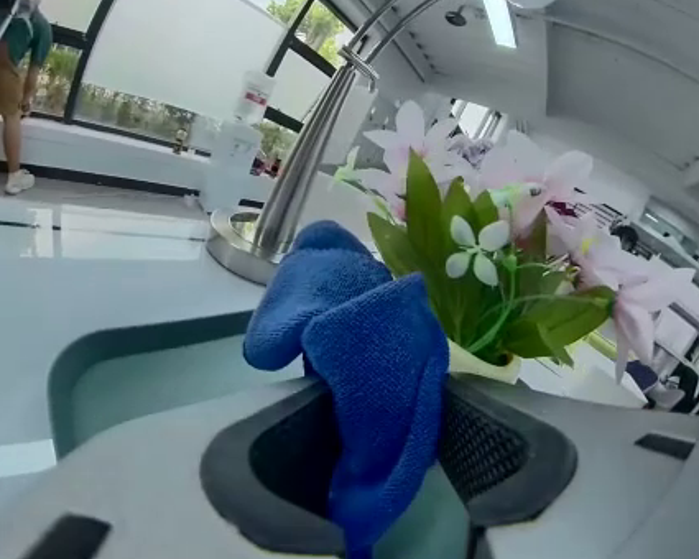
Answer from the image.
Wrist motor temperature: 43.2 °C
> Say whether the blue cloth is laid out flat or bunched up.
bunched up
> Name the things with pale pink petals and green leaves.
flowers
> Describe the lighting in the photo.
The room is brightly lit by daylight from the windows and a ceiling light.
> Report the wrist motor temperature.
The wrist motor temperature is 43.2 °C.
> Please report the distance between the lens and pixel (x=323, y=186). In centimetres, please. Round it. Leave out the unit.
88
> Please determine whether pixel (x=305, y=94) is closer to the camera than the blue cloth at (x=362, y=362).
no
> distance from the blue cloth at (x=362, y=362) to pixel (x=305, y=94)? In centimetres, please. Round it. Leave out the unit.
337
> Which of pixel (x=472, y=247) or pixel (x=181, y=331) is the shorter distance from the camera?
pixel (x=472, y=247)
